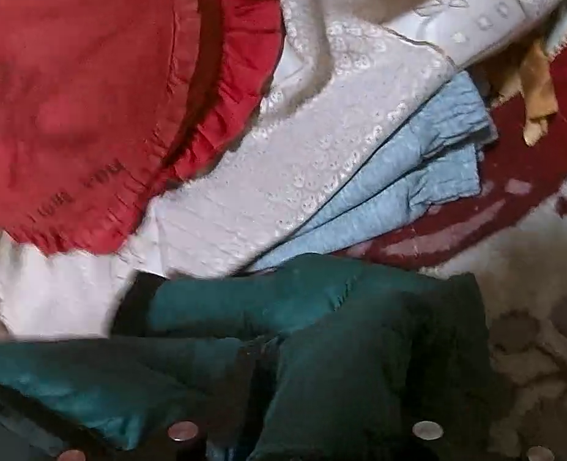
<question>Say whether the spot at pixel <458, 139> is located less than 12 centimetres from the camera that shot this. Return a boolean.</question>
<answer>False</answer>
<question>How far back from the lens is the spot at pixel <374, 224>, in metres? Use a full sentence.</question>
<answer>The spot at pixel <374, 224> has a depth from the camera of 0.23 metres.</answer>
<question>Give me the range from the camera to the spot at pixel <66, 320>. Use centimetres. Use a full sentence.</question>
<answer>The range from the camera to the spot at pixel <66, 320> is 36 centimetres.</answer>
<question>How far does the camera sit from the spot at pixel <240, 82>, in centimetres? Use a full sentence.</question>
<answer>The spot at pixel <240, 82> has a depth from the camera of 30 centimetres.</answer>
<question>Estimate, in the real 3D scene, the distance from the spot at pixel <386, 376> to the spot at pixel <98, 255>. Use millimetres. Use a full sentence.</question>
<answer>Taking depth into account, the spot at pixel <386, 376> and the spot at pixel <98, 255> are 344 millimetres apart.</answer>
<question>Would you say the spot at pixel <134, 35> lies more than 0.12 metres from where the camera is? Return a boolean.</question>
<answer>True</answer>
